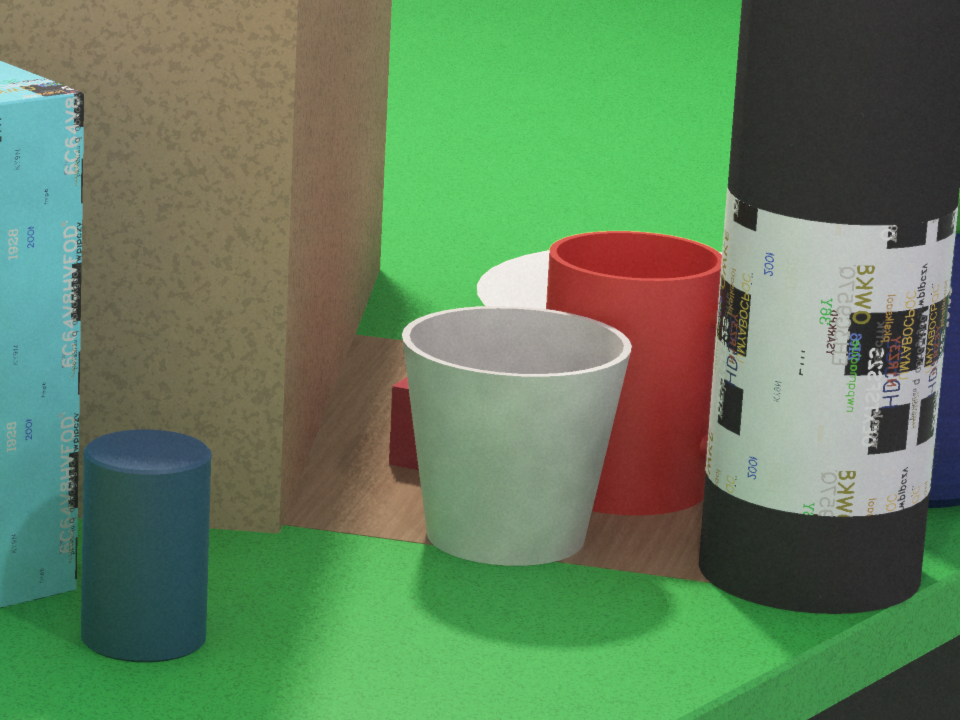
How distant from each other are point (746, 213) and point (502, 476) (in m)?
0.141

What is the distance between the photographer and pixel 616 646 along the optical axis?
4.080ft

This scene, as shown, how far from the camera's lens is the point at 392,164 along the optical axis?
1.897 meters

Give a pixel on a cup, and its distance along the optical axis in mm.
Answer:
(511, 429), 1287 mm

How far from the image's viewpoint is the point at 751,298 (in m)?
1.262

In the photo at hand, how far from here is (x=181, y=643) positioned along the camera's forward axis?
47.61 inches

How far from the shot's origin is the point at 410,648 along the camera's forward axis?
1.232 metres

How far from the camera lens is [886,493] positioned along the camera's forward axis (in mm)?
1275

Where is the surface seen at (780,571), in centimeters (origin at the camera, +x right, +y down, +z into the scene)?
(11.5, 8.1, 128.2)

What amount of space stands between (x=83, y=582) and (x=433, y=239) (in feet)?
1.883

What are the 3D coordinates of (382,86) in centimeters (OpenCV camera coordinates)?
(-4.8, -13.4, 163.7)

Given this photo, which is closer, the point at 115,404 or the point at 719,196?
the point at 115,404

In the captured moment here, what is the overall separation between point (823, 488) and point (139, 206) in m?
0.286

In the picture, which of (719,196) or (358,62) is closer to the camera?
(358,62)

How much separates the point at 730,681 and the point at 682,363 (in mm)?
184

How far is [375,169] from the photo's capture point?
163.2 cm

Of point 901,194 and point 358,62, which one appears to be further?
point 358,62

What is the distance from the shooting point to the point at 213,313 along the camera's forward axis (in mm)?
1310
